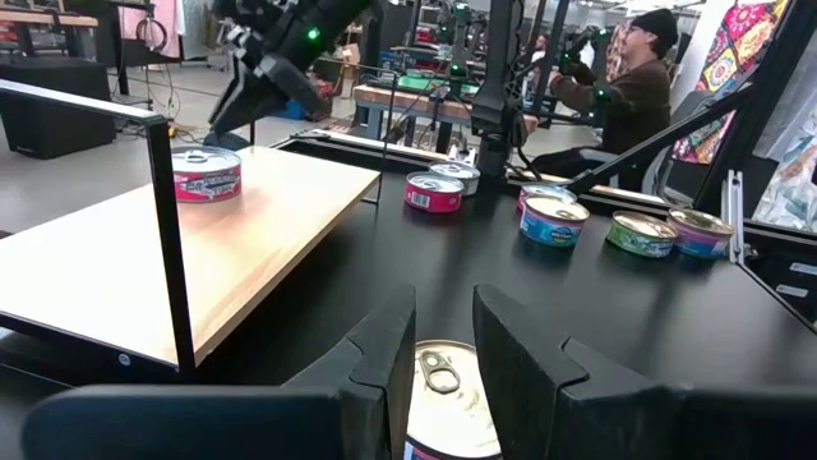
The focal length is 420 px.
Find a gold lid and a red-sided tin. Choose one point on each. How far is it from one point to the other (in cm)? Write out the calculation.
Gold lid: at (651, 228), depth ≈ 59.0 cm
Red-sided tin: at (435, 191), depth ≈ 59.1 cm
Offset in the image plane ≈ 31.4 cm
Depth offset = 59.1 - 59.0 = 0.1 cm
Straight-line distance = sqrt(offset in the image plane^2 + depth offset^2) = sqrt(31.4^2 + 0.1^2) = 31.4 cm
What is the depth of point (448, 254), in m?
0.486
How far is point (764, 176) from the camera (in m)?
2.802
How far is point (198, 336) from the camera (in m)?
0.248
